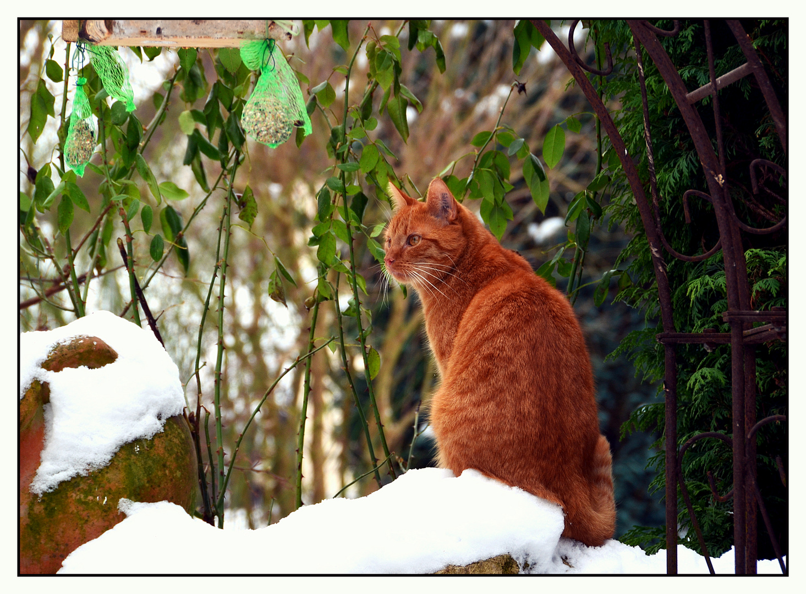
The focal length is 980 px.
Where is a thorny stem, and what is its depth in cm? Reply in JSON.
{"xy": [354, 273], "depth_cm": 140.2}
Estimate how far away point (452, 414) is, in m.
1.223
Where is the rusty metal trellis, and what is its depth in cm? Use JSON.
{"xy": [733, 273], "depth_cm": 103.9}
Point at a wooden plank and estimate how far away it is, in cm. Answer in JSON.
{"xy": [173, 31], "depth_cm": 110.2}
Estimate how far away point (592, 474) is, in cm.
124.8
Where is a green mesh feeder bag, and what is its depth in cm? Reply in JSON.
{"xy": [272, 96], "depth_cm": 113.9}
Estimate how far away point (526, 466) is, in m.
1.165
